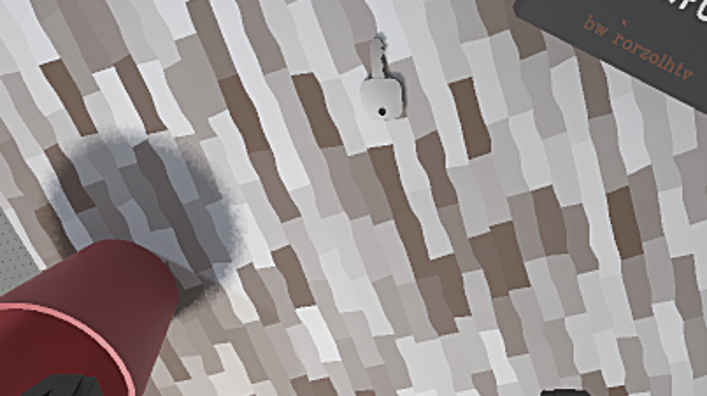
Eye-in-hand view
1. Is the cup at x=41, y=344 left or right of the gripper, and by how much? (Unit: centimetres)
18.5 centimetres left
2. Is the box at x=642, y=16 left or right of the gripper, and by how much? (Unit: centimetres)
11.1 centimetres right
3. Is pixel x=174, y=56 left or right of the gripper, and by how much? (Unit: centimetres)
10.2 centimetres left
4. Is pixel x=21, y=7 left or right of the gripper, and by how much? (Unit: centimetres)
17.5 centimetres left
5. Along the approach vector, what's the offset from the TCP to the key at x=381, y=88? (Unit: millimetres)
241 millimetres
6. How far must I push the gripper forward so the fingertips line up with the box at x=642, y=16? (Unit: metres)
0.217 metres
